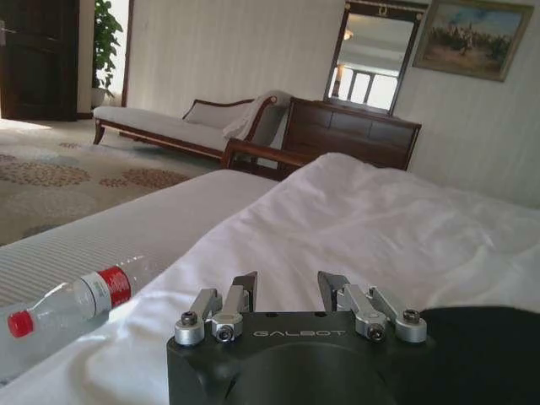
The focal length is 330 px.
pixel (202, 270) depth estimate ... 32.5cm.
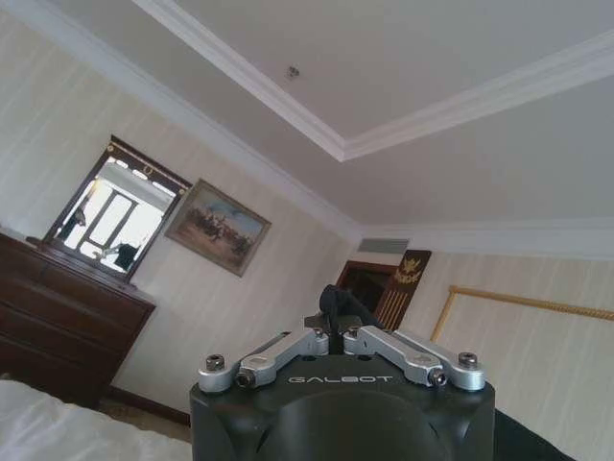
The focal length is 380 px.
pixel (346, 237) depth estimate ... 402.8cm.
